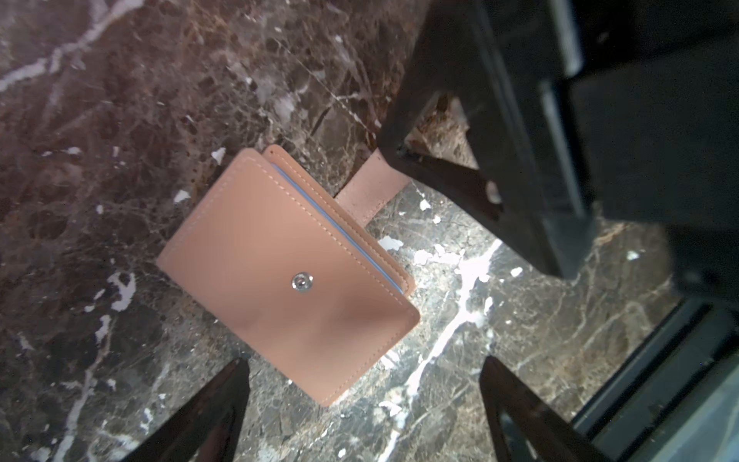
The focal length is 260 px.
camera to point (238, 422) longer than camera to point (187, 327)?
No
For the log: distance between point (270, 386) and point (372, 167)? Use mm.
129 millimetres
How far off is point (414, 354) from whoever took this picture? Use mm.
152 millimetres
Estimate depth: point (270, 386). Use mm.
147 millimetres
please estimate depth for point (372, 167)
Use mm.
140 millimetres
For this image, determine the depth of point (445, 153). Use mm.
142 millimetres
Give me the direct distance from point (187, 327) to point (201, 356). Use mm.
17 millimetres
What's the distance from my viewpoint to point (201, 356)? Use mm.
143 millimetres
